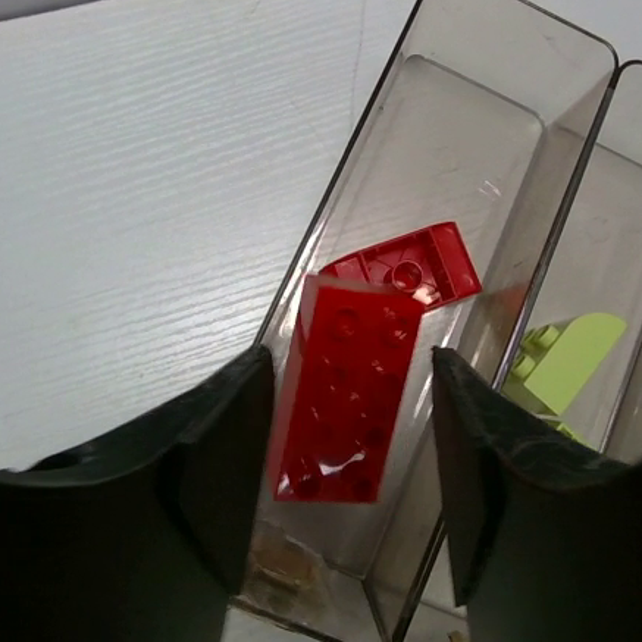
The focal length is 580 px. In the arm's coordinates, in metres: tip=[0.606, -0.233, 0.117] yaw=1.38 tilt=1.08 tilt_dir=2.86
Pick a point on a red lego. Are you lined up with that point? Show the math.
Red lego: at (356, 329)
Spot straight below the gripper: (346, 362)
Error right in the picture ≈ 0.002 m
Error up in the picture ≈ 0.009 m
Picture right, in the arm's axes = (cos(yaw), sin(yaw)) = (cos(1.38), sin(1.38)) = (0.190, 0.982)
Picture up, in the arm's axes = (-sin(yaw), cos(yaw)) = (-0.982, 0.190)
Move = error right × picture right + error up × picture up = 0.002 × (0.190, 0.982) + 0.009 × (-0.982, 0.190) = (-0.008, 0.004) m
Goal = tip + move = (0.606, -0.233) + (-0.008, 0.004) = (0.598, -0.229) m
Length of the move = √((-0.008)² + 0.004²) = 0.009 m
Lined up (within 0.02 m)? 0.009 < 0.02, so yes
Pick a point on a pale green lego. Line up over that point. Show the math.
Pale green lego: at (557, 362)
Spot straight below the gripper: (346, 362)
Error right in the picture ≈ 0.089 m
Error up in the picture ≈ 0.005 m
Picture right, in the arm's axes = (cos(yaw), sin(yaw)) = (cos(1.38), sin(1.38)) = (0.190, 0.982)
Picture up, in the arm's axes = (-sin(yaw), cos(yaw)) = (-0.982, 0.190)
Move = error right × picture right + error up × picture up = 0.089 × (0.190, 0.982) + 0.005 × (-0.982, 0.190) = (0.012, 0.088) m
Goal = tip + move = (0.606, -0.233) + (0.012, 0.088) = (0.618, -0.145) m
Length of the move = √(0.012² + 0.088²) = 0.089 m
Already lined up (within 0.02 m)? 0.089 ≥ 0.02, so no
